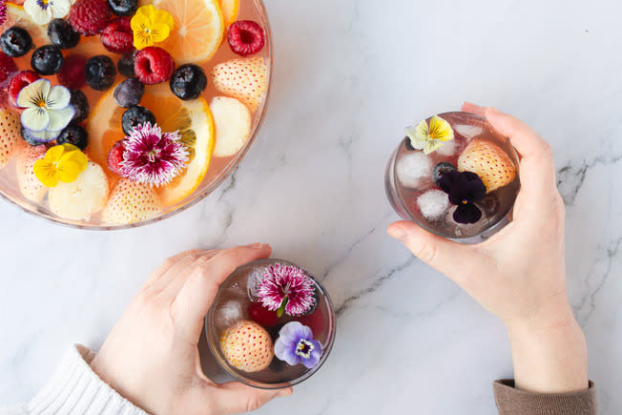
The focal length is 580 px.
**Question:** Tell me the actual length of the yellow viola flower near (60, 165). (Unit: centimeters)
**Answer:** Estimated 3.0 centimeters.

